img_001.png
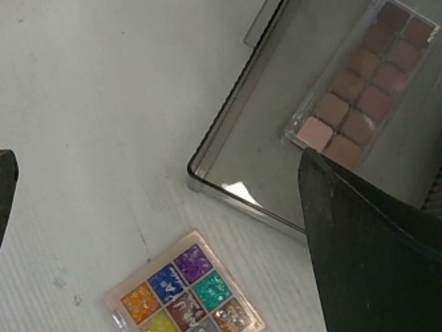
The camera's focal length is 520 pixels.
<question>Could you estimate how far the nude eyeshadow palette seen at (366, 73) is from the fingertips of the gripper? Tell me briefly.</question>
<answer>Approximately 9.6 in.</answer>
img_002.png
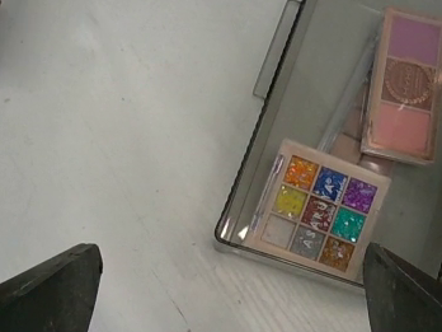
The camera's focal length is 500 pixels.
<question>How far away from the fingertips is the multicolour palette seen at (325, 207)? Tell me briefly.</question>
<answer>Something like 6.4 in.</answer>
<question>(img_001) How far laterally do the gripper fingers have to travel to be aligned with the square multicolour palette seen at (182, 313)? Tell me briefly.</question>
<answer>Roughly 0.3 in to the right.</answer>
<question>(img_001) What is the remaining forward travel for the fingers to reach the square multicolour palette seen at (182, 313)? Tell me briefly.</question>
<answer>Estimated 0.7 in.</answer>
